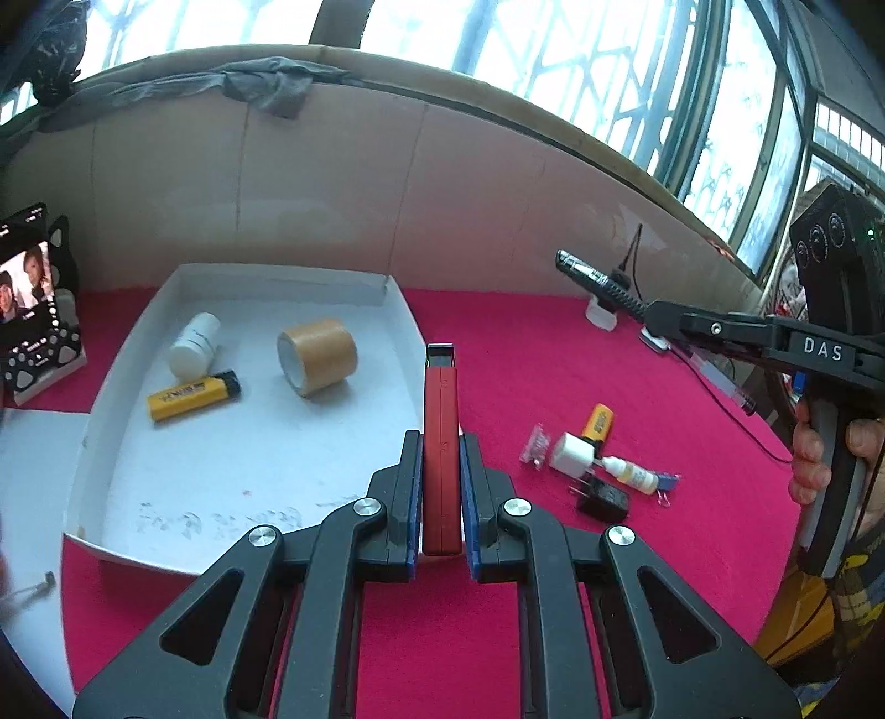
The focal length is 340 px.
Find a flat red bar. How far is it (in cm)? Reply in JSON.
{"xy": [441, 399], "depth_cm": 12.2}
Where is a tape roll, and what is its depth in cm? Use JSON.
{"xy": [318, 354], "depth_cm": 24.2}
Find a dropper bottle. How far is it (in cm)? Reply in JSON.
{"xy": [631, 473], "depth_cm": 26.0}
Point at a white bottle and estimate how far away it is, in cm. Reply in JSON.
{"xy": [194, 346], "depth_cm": 21.7}
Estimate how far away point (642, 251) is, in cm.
62.6
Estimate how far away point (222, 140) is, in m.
0.24
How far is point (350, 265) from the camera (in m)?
0.41
